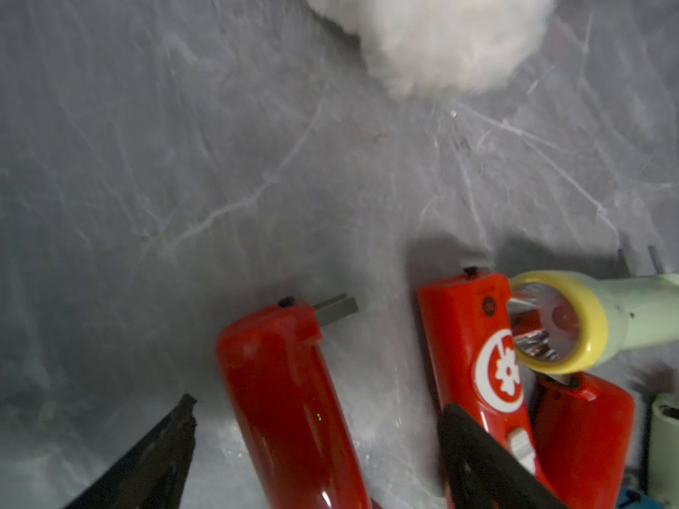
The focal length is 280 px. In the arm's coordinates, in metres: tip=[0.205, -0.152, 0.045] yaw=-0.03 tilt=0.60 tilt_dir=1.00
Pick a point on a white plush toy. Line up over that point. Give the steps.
White plush toy: at (436, 46)
Spot straight below the gripper: (321, 413)
Gap right in the image ≈ 0.031 m
Gap up in the image ≈ 0.112 m
Image right, in the arm's axes = (cos(yaw), sin(yaw)) = (cos(-0.03), sin(-0.03)) = (1.000, -0.030)
Image up, in the arm's axes = (-sin(yaw), cos(yaw)) = (0.030, 1.000)
Move = gap right × image right + gap up × image up = 0.031 × (1.000, -0.030) + 0.112 × (0.030, 1.000) = (0.034, 0.111) m
Target = tip + move = (0.205, -0.152) + (0.034, 0.111) = (0.239, -0.041) m
Distance to move = √(0.034² + 0.111²) = 0.116 m
Lined up before the move (within 0.02 m)? 0.116 ≥ 0.02, so no
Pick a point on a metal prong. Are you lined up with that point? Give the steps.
Metal prong: at (332, 310)
Spot straight below the gripper: (321, 413)
Gap right in the image ≈ 0.014 m
Gap up in the image ≈ 0.028 m
Image right, in the arm's axes = (cos(yaw), sin(yaw)) = (cos(-0.03), sin(-0.03)) = (1.000, -0.030)
Image up, in the arm's axes = (-sin(yaw), cos(yaw)) = (0.030, 1.000)
Move = gap right × image right + gap up × image up = 0.014 × (1.000, -0.030) + 0.028 × (0.030, 1.000) = (0.015, 0.028) m
Target = tip + move = (0.205, -0.152) + (0.015, 0.028) = (0.220, -0.124) m
Distance to move = √(0.015² + 0.028²) = 0.032 m
Lined up (within 0.02 m)? 0.032 ≥ 0.02, so no
